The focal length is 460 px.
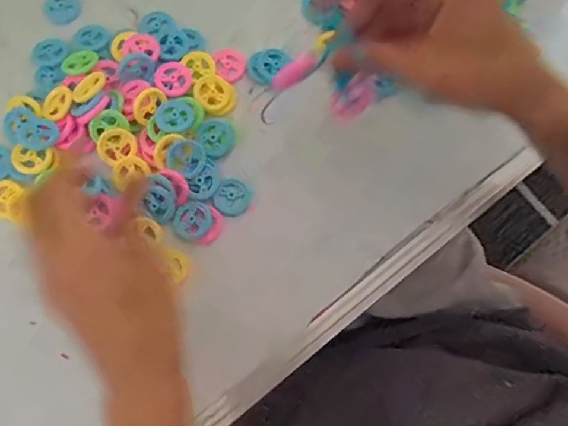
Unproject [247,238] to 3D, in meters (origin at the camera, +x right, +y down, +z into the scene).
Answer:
(-0.042, 0.028, 0.515)

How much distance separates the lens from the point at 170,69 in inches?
14.39

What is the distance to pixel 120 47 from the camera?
0.367 m

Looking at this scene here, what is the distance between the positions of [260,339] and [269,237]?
11.4 centimetres

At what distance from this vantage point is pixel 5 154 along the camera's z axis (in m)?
0.328

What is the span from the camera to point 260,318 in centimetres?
51.8

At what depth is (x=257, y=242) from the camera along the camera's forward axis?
517mm

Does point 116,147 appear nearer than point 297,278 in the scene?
Yes

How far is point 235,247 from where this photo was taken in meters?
0.513

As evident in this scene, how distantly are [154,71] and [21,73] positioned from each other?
0.370ft

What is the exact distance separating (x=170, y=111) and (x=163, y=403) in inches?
8.39

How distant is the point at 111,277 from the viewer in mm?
249

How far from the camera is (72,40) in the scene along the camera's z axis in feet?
1.201

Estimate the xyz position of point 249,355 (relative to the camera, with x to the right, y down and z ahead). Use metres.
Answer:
(-0.039, 0.157, 0.508)

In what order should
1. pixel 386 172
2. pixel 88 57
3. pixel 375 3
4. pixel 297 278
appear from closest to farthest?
pixel 375 3 < pixel 88 57 < pixel 386 172 < pixel 297 278

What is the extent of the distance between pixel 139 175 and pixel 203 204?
0.054 meters

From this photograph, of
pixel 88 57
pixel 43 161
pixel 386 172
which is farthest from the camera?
pixel 386 172

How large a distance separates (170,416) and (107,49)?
0.965ft

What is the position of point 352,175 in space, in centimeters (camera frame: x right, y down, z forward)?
(6.4, -3.6, 47.4)

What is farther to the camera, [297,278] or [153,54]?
[297,278]

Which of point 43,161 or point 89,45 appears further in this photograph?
point 89,45

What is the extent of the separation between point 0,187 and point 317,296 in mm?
344

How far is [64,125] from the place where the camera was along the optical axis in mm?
332
